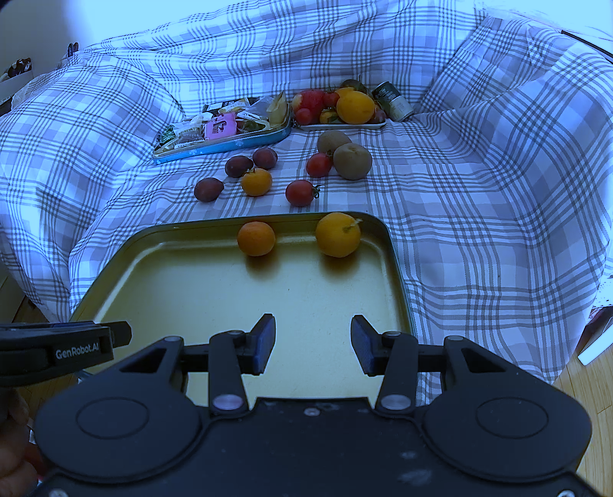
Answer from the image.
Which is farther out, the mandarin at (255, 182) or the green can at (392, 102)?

green can

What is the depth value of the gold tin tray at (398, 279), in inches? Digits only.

9.1

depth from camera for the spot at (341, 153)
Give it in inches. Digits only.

14.6

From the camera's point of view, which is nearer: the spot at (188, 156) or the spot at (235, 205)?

spot at (235, 205)

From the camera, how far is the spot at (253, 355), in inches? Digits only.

3.6

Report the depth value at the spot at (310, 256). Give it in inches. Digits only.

11.7

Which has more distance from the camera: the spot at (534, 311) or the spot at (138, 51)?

spot at (138, 51)

